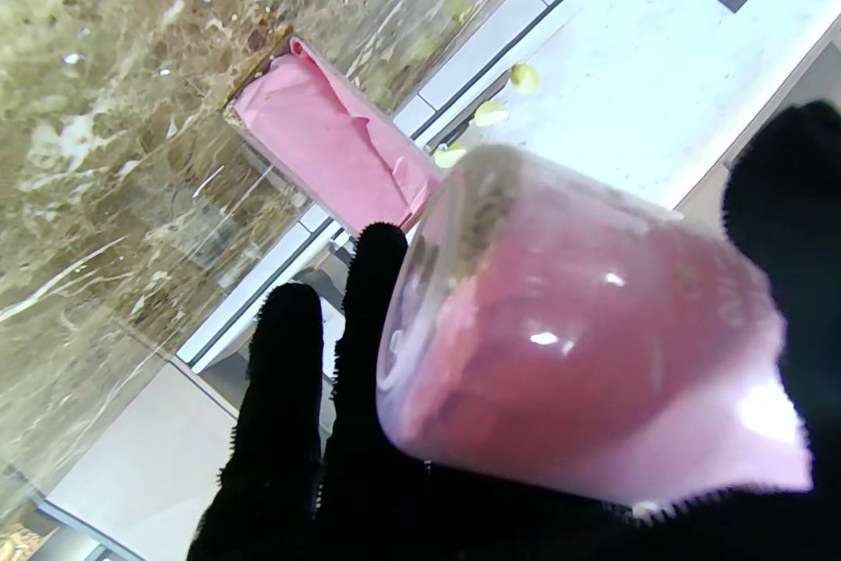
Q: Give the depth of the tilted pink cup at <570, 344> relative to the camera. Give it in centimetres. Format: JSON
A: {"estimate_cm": 6.9}
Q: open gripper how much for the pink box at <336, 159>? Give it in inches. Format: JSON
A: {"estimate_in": 2.2}
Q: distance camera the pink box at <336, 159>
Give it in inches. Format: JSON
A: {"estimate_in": 8.4}
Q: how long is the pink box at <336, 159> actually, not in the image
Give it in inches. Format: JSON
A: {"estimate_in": 4.0}
